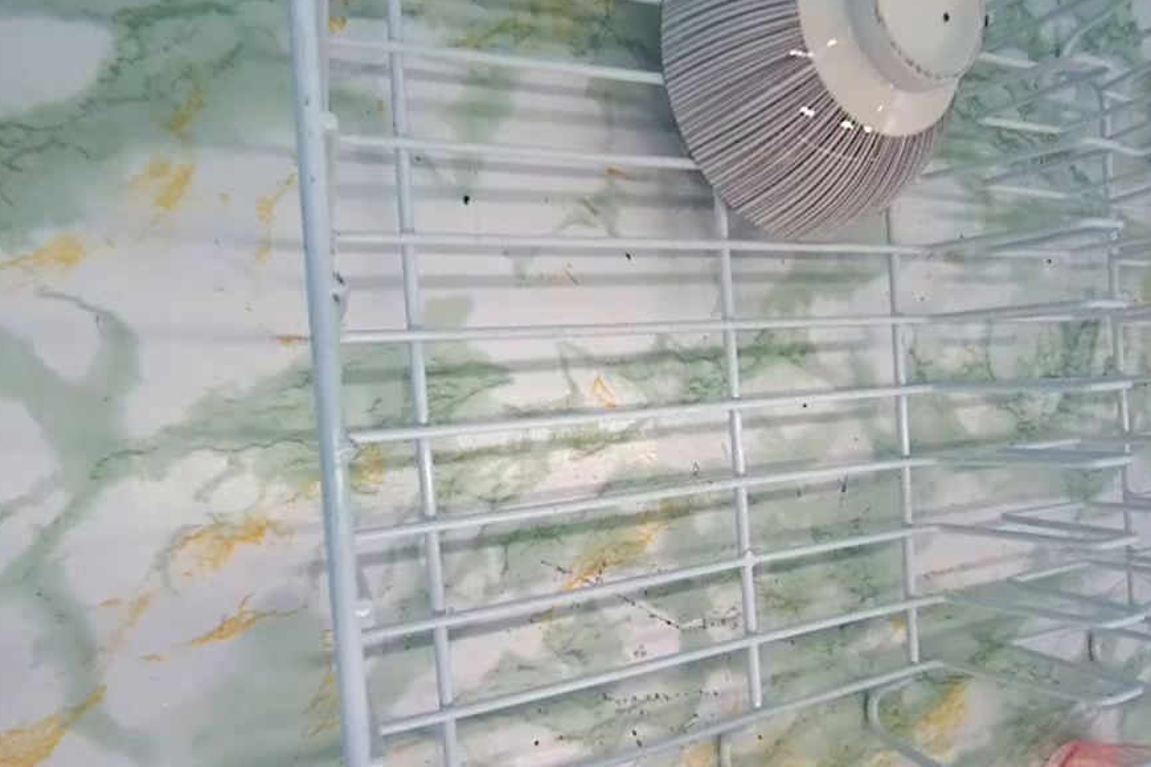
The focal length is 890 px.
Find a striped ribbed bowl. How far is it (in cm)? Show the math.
Pixel: (822, 15)
Opposite edges: (662, 8), (951, 105)
Apparent size = sqrt((951 - 662)**2 + (105 - 8)**2) = 305 px
Physical size ~ 9.5 cm
Depth = focal length * physical size / apparent size = 890 * 9.5 / 305 = 27.7 cm
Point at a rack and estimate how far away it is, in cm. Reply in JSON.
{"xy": [778, 528], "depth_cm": 34.3}
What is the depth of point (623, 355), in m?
0.311
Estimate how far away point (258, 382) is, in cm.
25.4
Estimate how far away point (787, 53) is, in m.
0.262
